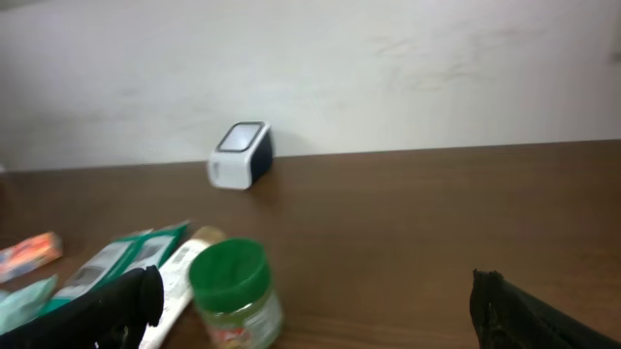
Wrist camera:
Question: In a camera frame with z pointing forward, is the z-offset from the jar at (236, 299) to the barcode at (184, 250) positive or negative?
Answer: positive

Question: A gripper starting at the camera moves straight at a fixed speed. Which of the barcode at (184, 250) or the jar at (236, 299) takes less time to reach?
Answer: the jar

